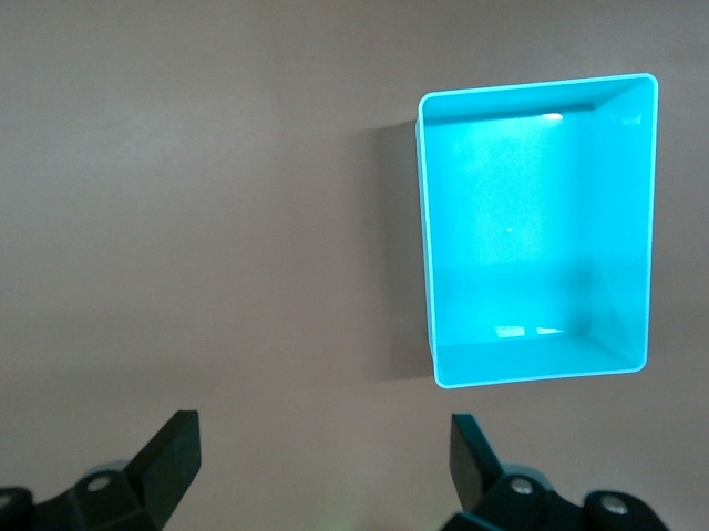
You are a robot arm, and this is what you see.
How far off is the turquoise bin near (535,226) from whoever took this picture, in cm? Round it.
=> About 55cm.
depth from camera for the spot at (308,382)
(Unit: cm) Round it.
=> Its depth is about 59cm.
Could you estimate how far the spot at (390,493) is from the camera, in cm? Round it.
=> 63cm from the camera.
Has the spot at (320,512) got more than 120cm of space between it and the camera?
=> No.
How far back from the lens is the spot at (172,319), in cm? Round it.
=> 58cm from the camera.
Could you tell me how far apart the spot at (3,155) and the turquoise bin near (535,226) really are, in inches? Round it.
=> It's about 27in.
